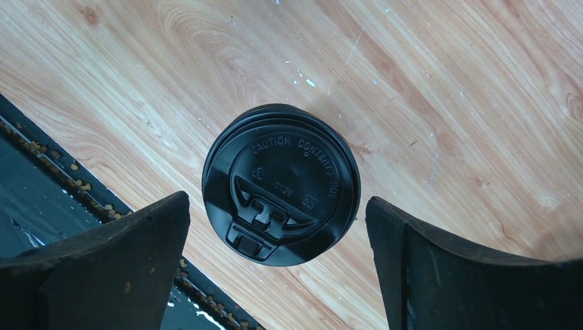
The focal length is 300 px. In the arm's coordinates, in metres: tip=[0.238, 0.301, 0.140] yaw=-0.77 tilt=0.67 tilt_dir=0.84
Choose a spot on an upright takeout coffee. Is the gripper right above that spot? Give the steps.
Upright takeout coffee: pixel (280, 185)
Going straight down, the gripper lands at: (277, 195)
Error right in the image ~ 0.002 m
Error up in the image ~ 0.006 m
Image right, in the arm's axes = (cos(yaw), sin(yaw)) = (cos(-0.77), sin(-0.77)) = (0.718, -0.696)
Image up, in the arm's axes = (-sin(yaw), cos(yaw)) = (0.696, 0.718)
Move = error right * image right + error up * image up = 0.002 * (0.718, -0.696) + 0.006 * (0.696, 0.718) = (0.006, 0.003) m
Goal = tip + move = (0.238, 0.301) + (0.006, 0.003) = (0.244, 0.304) m
Distance to move = sqrt(0.006**2 + 0.003**2) = 0.007 m
Lined up (within 0.02 m)? 0.007 < 0.02, so yes
